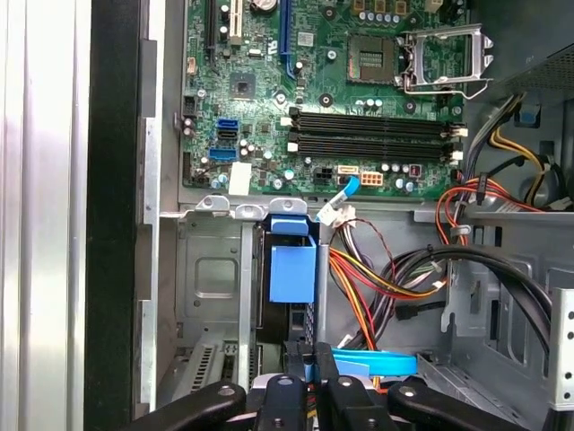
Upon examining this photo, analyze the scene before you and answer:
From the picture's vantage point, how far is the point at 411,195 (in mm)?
314

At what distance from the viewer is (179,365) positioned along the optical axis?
10.71 inches

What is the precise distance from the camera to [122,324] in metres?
0.14

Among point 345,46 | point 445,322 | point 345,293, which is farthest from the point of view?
point 345,46

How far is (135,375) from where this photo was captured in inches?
5.75

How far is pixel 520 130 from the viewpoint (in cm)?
33.1

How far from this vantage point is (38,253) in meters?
0.30

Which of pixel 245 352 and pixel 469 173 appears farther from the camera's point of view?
pixel 469 173

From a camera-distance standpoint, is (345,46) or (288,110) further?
(345,46)

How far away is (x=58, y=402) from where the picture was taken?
1.020 ft

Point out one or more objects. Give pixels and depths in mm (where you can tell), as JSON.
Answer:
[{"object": "thin blue cable", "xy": [377, 364]}, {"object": "disk", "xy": [291, 274], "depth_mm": 164}]

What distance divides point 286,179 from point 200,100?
0.10 metres

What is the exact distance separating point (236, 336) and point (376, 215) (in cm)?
16.7

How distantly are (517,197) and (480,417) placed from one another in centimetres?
30.2

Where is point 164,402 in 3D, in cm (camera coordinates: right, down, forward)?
(-7.4, 10.9, 21.1)

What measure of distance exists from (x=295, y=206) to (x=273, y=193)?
0.468 ft

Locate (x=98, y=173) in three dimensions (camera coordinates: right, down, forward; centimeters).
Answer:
(-7.5, -1.8, 14.0)

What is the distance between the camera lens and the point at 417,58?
303mm
